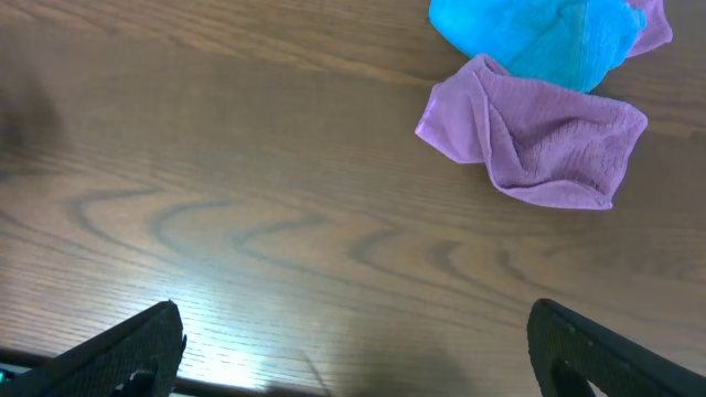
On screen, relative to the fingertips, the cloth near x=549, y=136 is higher.
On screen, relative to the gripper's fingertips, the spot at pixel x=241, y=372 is lower.
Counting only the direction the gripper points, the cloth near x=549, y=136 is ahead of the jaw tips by 32 centimeters.
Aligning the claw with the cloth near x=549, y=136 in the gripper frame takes 22 centimeters right and 3 centimeters down.
